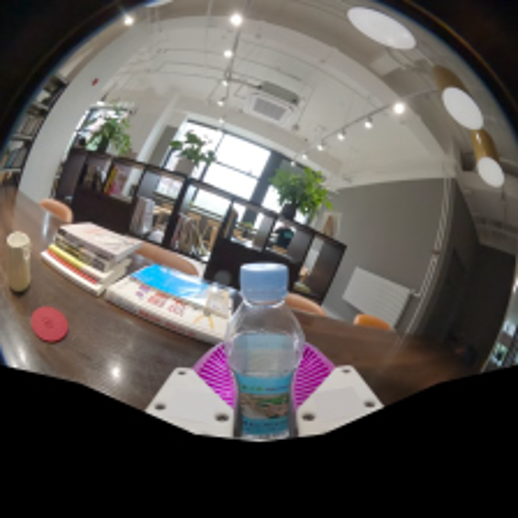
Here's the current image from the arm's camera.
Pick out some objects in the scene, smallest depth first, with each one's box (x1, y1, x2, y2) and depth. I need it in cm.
- book: [104, 275, 229, 345]; 35.4 cm
- book: [58, 222, 141, 261]; 40.0 cm
- book: [132, 264, 231, 319]; 51.4 cm
- orange chair: [136, 243, 199, 278]; 77.2 cm
- orange chair: [284, 294, 326, 317]; 91.0 cm
- orange chair: [354, 314, 393, 331]; 103.5 cm
- green potted plant: [171, 132, 215, 176]; 158.8 cm
- green potted plant: [271, 166, 333, 220]; 169.3 cm
- white ceiling air conditioner: [245, 83, 298, 127]; 268.2 cm
- white radiator: [342, 268, 412, 328]; 314.6 cm

